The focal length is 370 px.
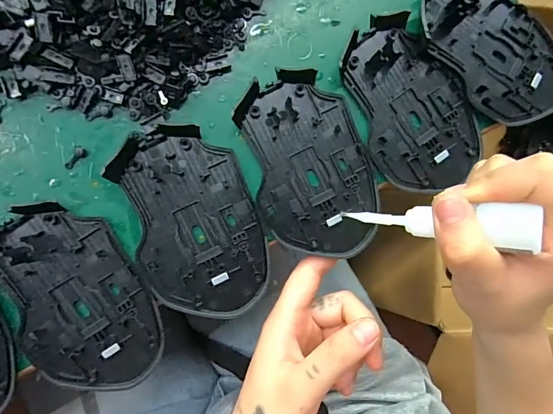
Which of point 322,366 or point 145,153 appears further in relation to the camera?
point 145,153

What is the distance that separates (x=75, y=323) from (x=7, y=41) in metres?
0.157

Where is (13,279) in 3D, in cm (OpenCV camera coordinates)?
(-14.6, 4.1, 21.5)

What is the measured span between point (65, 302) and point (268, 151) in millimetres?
146

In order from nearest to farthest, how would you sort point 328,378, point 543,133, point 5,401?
point 328,378 → point 5,401 → point 543,133

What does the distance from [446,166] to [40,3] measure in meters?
0.249

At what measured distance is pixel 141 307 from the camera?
0.728 feet

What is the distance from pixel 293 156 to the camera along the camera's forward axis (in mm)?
226

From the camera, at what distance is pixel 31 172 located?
218 mm

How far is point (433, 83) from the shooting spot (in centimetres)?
23.2

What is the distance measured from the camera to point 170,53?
0.210 meters

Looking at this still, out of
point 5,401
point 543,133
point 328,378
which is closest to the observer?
point 328,378

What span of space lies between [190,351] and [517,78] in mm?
374

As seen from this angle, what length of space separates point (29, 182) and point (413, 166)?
22.8 cm

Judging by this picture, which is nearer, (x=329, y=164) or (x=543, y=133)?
(x=329, y=164)

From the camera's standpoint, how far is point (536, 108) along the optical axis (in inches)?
9.17

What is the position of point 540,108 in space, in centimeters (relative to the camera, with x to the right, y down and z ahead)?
(17.7, -6.6, 23.4)

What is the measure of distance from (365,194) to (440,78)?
0.090 m

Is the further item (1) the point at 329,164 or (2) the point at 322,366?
(1) the point at 329,164

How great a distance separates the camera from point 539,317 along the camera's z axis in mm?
190

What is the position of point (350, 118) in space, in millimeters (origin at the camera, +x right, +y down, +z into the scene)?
(47, -55, 228)

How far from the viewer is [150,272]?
0.222m

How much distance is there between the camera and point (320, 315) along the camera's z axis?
0.785 ft
